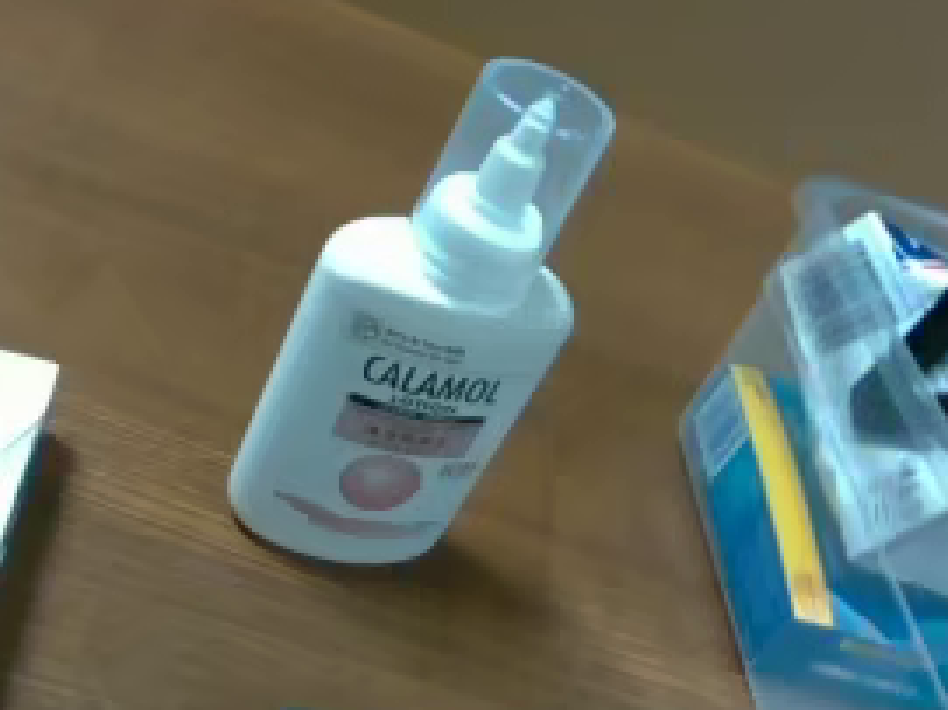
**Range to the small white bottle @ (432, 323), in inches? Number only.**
9.9

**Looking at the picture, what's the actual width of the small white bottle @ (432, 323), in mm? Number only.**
60

